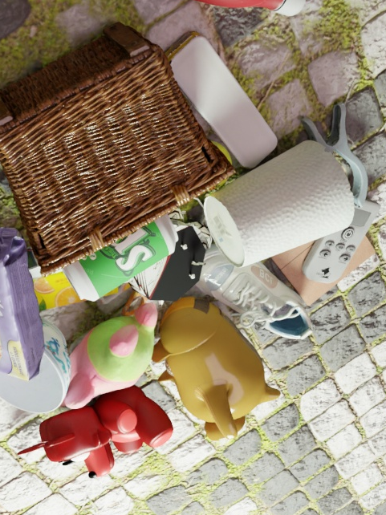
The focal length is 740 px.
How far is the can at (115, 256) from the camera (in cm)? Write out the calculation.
Opposite edges: (72, 287), (176, 233)
True span across the line of sight ≈ 14.4 cm
Apparent span = √((176 - 72)² + (287 - 233)²) = 117 px
Distance = focal length × true span / apparent span = 740 × 14.4 / 117 = 91.1 cm
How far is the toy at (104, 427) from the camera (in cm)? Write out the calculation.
Opposite edges: (18, 454), (149, 399)
True span across the line of sight ≈ 21.2 cm
Apparent span = √((149 - 18)² + (454 - 399)²) = 142 px
Distance = focal length × true span / apparent span = 740 × 21.2 / 142 = 110.5 cm
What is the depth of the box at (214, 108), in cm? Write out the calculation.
Opposite edges: (176, 43), (261, 162)
True span across the line of sight ≈ 18.7 cm
Apparent span = √((261 - 176)² + (162 - 43)²) = 146 px
Distance = focal length × true span / apparent span = 740 × 18.7 / 146 = 94.8 cm
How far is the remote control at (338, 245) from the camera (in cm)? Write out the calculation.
Opposite edges: (364, 200), (317, 282)
True span across the line of sight ≈ 14.6 cm
Apparent span = √((364 - 317)² + (282 - 200)²) = 95 px
Distance = focal length × true span / apparent span = 740 × 14.6 / 95 = 113.7 cm
